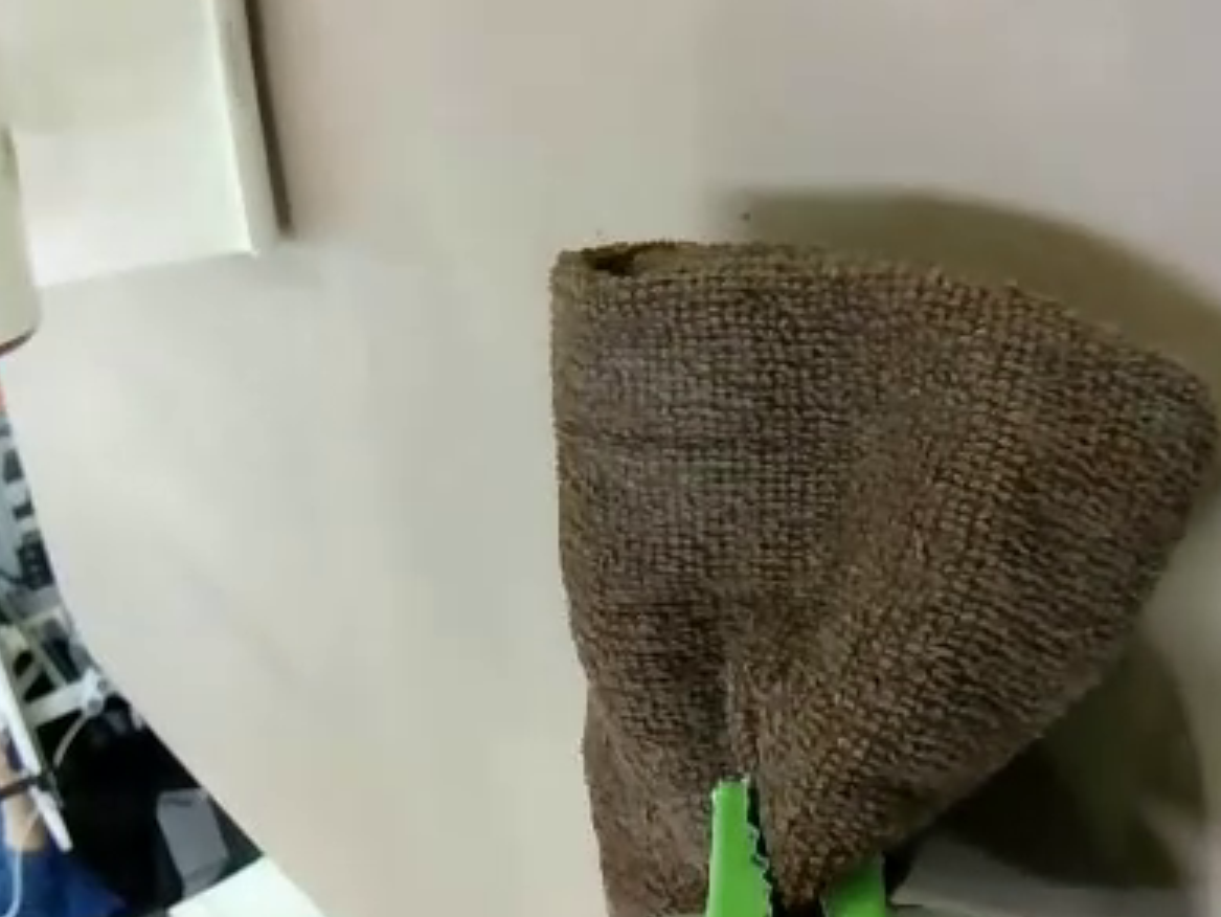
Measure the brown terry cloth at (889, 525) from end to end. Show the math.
Real size ≈ 6.5 cm
Endpoints: (879, 261), (902, 839)
Size in pixels = √((902 − 879)² + (839 − 261)²) = 578 px
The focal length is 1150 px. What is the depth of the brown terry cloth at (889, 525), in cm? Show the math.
Depth = focal length × real size / size in pixels = 1150 × 6.5 / 578 = 12.9 cm
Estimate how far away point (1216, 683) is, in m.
0.141
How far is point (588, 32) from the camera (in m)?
0.191
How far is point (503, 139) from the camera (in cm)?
21.9
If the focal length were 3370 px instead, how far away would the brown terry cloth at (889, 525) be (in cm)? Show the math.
Depth = focal length × real size / size in pixels = 3370 × 6.5 / 578 = 37.9 cm
